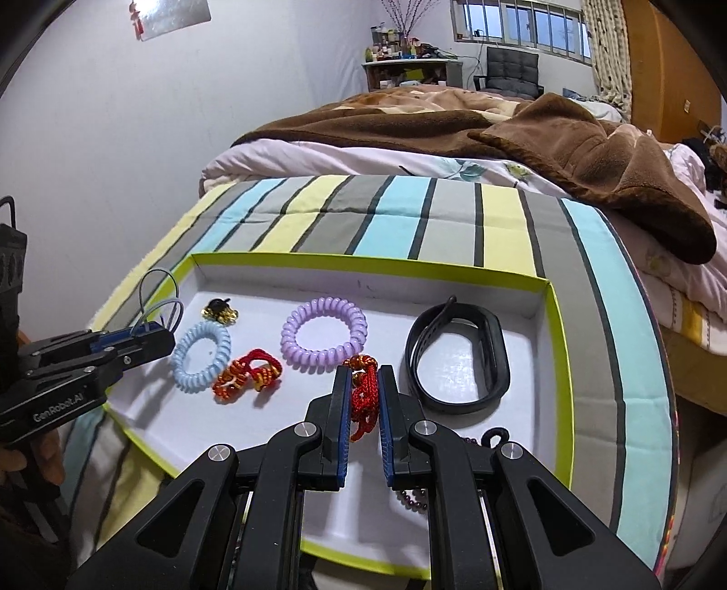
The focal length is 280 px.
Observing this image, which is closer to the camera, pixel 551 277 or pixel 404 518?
pixel 404 518

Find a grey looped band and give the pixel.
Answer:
(159, 290)

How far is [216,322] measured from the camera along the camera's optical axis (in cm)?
18.6

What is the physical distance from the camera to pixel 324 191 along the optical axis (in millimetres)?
299

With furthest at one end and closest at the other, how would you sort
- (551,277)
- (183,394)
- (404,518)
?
(551,277)
(183,394)
(404,518)

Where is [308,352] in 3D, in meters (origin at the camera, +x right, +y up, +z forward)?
(-0.031, -0.027, 0.159)

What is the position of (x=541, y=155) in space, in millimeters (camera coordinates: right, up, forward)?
(323, 269, 372)

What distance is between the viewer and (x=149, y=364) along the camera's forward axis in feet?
0.581

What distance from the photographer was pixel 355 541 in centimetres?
9.4

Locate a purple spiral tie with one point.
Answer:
(325, 333)

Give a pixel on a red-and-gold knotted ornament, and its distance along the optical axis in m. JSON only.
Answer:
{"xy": [248, 375], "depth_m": 0.161}

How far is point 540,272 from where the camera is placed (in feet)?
0.606

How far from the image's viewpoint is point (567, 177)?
33.9 cm

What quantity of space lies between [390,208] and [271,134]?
53.3 centimetres

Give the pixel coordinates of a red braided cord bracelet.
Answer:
(364,400)

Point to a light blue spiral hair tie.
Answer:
[200, 359]

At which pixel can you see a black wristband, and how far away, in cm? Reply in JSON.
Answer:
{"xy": [459, 359], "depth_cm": 14.9}

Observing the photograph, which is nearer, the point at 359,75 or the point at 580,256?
the point at 580,256

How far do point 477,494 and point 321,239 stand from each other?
0.753ft

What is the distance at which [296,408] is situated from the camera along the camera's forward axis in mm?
144

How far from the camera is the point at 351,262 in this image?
0.174 meters

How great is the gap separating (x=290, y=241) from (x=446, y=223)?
0.475ft

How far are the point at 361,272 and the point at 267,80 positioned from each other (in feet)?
5.532
